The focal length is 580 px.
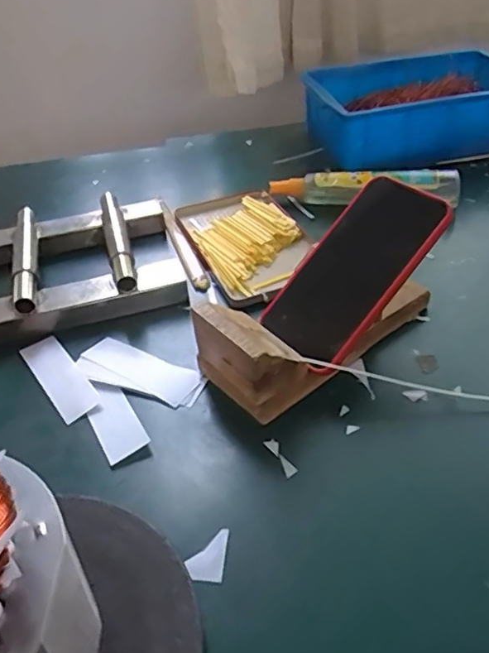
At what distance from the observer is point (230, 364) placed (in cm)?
43.3

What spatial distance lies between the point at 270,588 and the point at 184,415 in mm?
148

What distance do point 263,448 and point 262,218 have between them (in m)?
0.304

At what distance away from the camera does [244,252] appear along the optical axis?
595mm

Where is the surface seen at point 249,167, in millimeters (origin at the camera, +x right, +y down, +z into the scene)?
(7, -233, 837)

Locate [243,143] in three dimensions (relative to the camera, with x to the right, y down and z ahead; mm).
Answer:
(-1, -269, 837)

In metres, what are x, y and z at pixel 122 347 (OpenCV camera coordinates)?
(-0.107, 0.017, 0.511)

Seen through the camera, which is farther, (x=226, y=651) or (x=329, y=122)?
(x=329, y=122)

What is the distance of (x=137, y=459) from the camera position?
425 millimetres

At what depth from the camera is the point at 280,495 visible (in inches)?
15.56

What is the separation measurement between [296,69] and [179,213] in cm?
52.7

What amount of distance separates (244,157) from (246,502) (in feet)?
1.894

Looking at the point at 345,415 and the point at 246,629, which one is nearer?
the point at 246,629

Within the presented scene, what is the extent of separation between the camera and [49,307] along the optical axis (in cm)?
52.7

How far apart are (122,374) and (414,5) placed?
0.971 m

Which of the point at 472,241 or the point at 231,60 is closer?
the point at 472,241

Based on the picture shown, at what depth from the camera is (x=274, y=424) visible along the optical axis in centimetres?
43.5

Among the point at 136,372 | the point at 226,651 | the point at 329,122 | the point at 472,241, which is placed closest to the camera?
the point at 226,651

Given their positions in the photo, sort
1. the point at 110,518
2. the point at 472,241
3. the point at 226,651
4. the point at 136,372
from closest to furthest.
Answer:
the point at 226,651 < the point at 110,518 < the point at 136,372 < the point at 472,241

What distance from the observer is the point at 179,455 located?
427 millimetres

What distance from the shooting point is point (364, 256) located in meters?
0.538

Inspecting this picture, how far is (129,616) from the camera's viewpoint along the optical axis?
1.054 ft

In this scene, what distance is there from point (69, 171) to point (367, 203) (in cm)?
49.7
